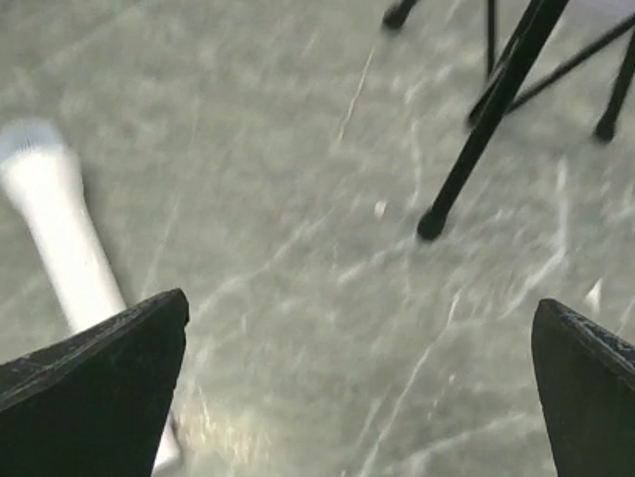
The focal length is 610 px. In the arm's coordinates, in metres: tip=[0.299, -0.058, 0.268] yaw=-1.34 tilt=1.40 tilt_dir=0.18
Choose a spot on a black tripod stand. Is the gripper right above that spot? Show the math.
Black tripod stand: pixel (510, 67)
Spot straight below the gripper: (270, 467)
Error right in the picture ≈ 0.105 m
Error up in the picture ≈ 0.201 m
Picture right, in the arm's axes = (cos(yaw), sin(yaw)) = (cos(-1.34), sin(-1.34)) = (0.229, -0.973)
Picture up, in the arm's axes = (-sin(yaw), cos(yaw)) = (0.973, 0.229)
Move = error right * picture right + error up * picture up = 0.105 * (0.229, -0.973) + 0.201 * (0.973, 0.229) = (0.220, -0.056) m
Target = tip + move = (0.299, -0.058) + (0.220, -0.056) = (0.519, -0.114) m
Length of the move = sqrt(0.220^2 + (-0.056)^2) = 0.227 m
Lined up (within 0.02 m)? 0.227 >= 0.02, so no
